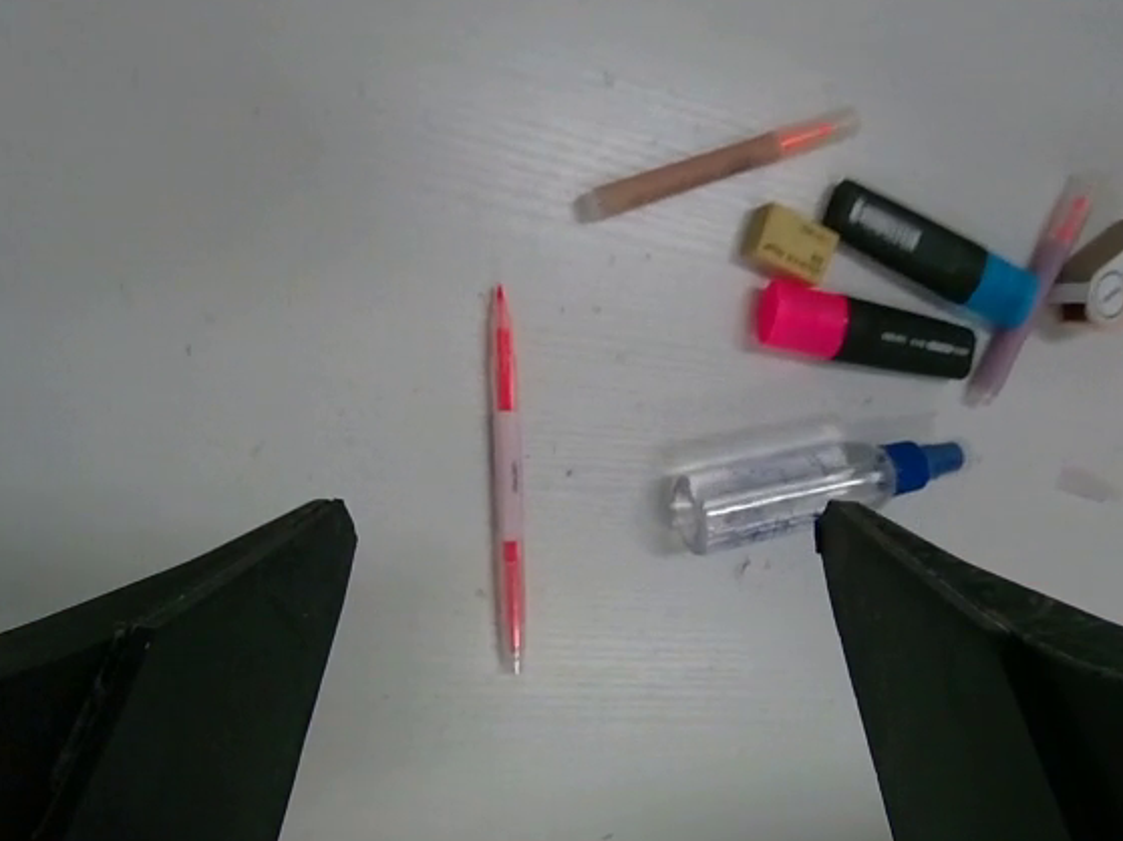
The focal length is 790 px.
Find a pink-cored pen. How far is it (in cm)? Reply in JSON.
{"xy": [510, 471], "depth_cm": 29.3}
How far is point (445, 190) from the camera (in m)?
0.275
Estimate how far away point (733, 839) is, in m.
0.349
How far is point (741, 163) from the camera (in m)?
0.303
